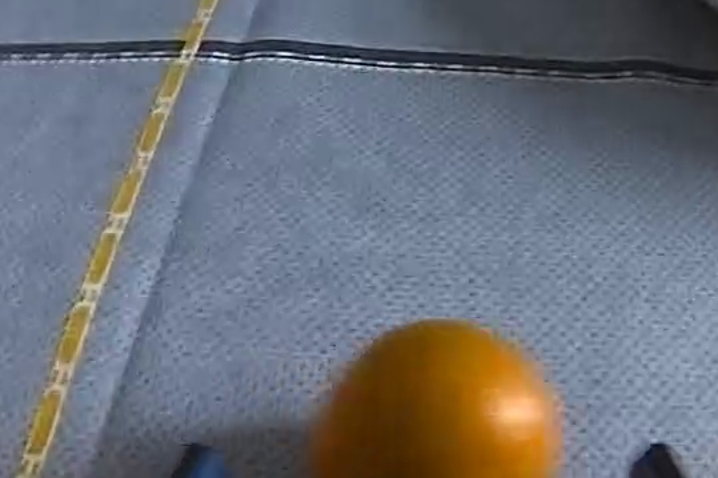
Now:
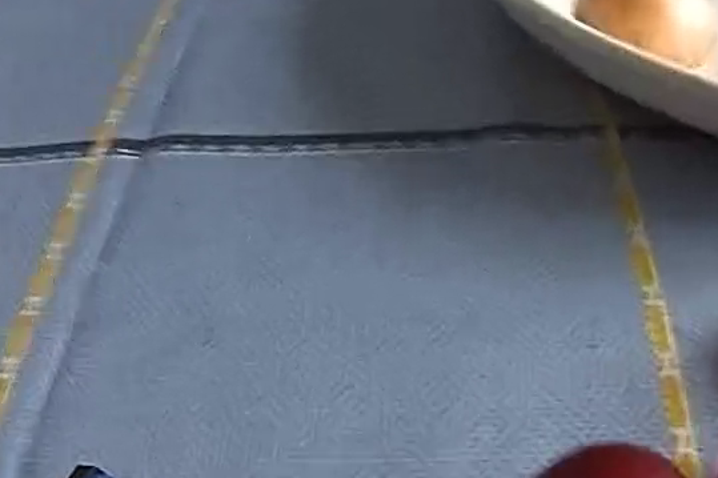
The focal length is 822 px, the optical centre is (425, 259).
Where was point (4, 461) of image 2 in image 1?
[85, 407]
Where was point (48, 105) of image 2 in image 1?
[125, 0]
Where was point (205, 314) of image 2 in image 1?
[324, 246]
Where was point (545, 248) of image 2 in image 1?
[693, 199]
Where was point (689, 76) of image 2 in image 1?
out of view
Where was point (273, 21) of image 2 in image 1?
out of view
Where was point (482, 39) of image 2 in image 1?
out of view
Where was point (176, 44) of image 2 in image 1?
out of view
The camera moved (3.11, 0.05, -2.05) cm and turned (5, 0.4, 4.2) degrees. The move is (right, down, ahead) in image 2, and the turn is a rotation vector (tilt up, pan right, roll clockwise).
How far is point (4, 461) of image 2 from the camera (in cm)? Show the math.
Same point in image 1: (85, 407)
Lens distortion: too large to triangulate
Depth ≈ 16.2 cm
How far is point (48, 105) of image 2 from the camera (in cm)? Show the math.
Same point in image 1: (125, 0)
Lens distortion: too large to triangulate
Depth ≈ 26.1 cm
